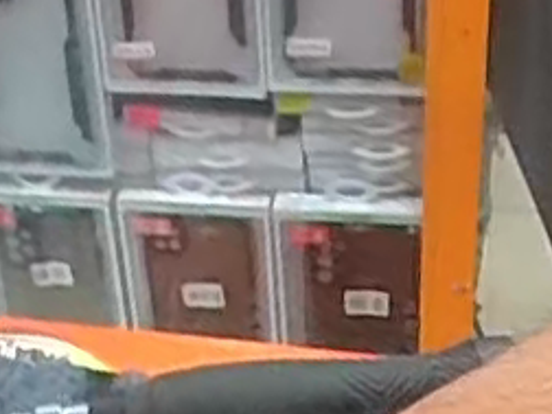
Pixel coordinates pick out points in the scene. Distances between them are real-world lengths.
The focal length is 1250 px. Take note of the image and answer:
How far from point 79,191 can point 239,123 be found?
0.408ft

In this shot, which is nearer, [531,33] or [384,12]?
[384,12]

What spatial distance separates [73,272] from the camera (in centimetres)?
90.7

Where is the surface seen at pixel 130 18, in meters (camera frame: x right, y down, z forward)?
(-0.092, -0.119, 0.786)

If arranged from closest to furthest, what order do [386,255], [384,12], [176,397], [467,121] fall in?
[176,397] → [384,12] → [386,255] → [467,121]

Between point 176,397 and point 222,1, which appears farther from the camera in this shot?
point 222,1

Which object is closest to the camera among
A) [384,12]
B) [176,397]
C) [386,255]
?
[176,397]

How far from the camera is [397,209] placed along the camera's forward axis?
2.755 feet

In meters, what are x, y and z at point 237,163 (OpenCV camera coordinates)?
(-0.026, -0.030, 0.859)

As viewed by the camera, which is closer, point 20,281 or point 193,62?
point 193,62

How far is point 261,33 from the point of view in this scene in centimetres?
78.2

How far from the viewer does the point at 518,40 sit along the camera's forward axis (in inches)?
37.23

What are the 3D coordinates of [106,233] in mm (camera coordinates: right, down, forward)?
(-120, 19, 883)

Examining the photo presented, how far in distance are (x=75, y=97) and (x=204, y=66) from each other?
96 mm

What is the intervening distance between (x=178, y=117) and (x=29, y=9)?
122 mm

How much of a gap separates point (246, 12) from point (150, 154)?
0.140 meters

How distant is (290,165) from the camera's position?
856mm

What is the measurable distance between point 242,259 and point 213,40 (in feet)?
0.562

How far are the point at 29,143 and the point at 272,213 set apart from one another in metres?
0.175

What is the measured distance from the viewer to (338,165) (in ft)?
2.789

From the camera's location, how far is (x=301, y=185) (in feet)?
2.851

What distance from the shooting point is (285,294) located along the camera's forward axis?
2.957 feet

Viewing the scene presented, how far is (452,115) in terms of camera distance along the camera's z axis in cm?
105.0
